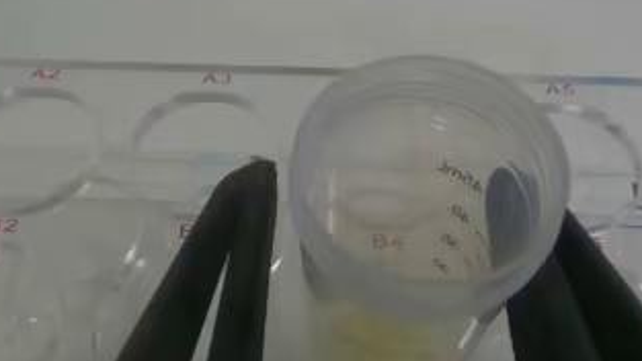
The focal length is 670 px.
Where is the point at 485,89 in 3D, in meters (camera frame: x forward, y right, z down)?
(0.109, 0.027, -0.015)

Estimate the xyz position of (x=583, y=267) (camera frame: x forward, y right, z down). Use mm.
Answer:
(103, 41, 14)

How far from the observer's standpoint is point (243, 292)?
103 millimetres

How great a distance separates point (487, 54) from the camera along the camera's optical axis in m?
0.24

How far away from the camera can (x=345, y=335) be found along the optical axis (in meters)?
0.12

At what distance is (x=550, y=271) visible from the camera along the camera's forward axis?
0.340 ft

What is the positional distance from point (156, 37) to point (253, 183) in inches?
5.39

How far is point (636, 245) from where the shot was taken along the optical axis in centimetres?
20.0

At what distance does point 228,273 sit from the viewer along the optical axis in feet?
0.35

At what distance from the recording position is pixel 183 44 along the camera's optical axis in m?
0.24

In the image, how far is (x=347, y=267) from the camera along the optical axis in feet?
0.32

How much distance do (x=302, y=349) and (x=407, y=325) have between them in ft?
0.25

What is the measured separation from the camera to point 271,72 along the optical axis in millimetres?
231

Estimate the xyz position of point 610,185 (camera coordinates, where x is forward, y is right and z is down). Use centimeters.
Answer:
(21.2, 9.3, 0.2)
